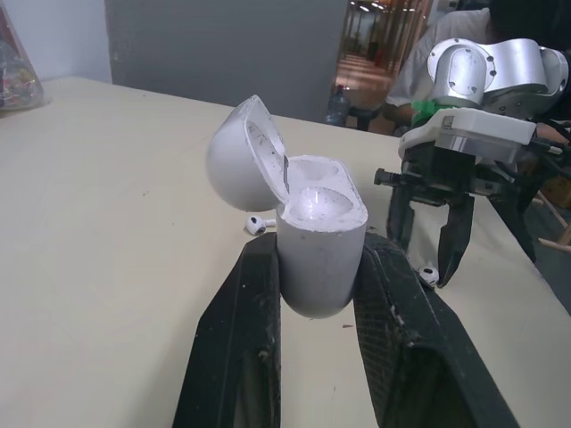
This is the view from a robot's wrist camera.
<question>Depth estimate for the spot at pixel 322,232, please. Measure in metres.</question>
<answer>Approximately 0.070 m.</answer>
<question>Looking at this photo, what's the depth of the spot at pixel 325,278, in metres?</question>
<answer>Approximately 0.076 m.</answer>
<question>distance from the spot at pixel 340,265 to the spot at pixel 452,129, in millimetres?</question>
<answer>Approximately 179 mm.</answer>
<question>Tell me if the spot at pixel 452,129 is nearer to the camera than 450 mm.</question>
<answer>Yes.</answer>
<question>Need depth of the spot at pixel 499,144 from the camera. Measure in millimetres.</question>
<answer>Approximately 205 mm.</answer>
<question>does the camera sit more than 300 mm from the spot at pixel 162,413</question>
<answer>No.</answer>
